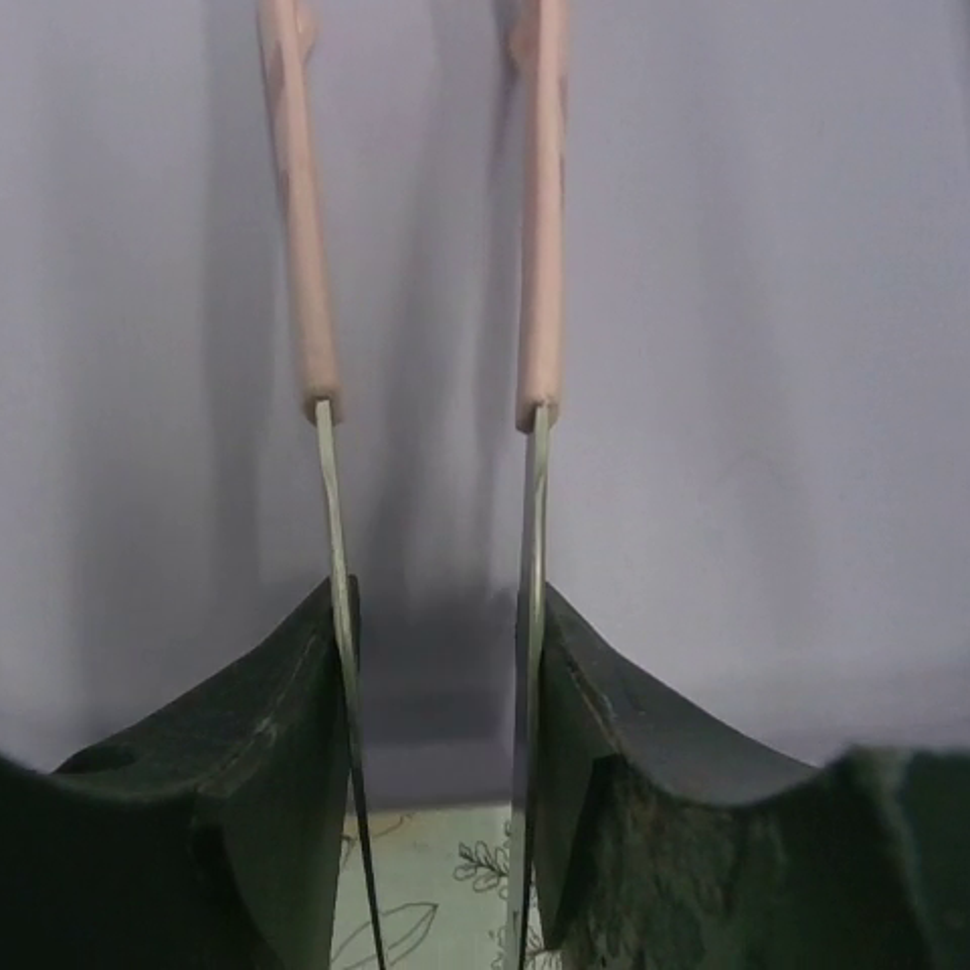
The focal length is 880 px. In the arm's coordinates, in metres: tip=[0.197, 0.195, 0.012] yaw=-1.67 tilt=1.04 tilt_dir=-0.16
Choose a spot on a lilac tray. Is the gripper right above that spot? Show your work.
Lilac tray: pixel (793, 304)
Spot straight below the gripper: (436, 604)
Gap right in the picture: about 0.071 m
Gap up in the picture: about 0.058 m
Picture right, in the arm's axes = (cos(yaw), sin(yaw)) = (cos(-1.67), sin(-1.67)) = (-0.099, -0.995)
Picture up, in the arm's axes = (-sin(yaw), cos(yaw)) = (0.995, -0.099)
Move = gap right * picture right + gap up * picture up = 0.071 * (-0.099, -0.995) + 0.058 * (0.995, -0.099) = (0.051, -0.076) m
New position = tip + move = (0.197, 0.195) + (0.051, -0.076) = (0.248, 0.119) m
Distance to move = sqrt(0.051^2 + (-0.076)^2) = 0.092 m
Lined up (within 0.02 m)? 0.092 >= 0.02, so no
